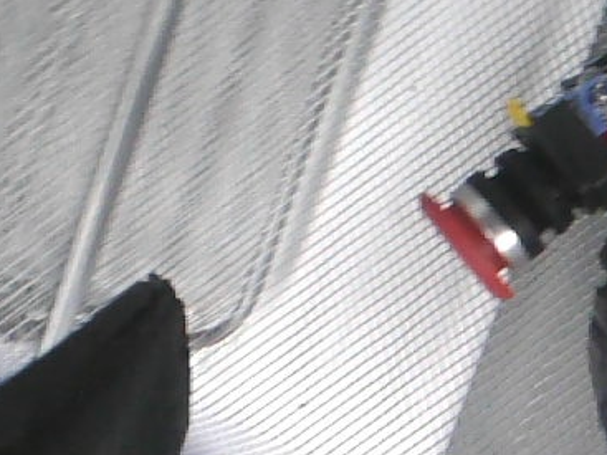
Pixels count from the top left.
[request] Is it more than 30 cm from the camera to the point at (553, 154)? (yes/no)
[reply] No.
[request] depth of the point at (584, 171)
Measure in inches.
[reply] 8.6
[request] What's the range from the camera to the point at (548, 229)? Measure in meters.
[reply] 0.227
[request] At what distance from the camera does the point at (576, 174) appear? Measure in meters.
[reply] 0.219
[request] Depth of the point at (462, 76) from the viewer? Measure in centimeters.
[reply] 32.7
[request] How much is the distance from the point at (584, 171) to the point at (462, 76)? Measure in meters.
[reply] 0.119
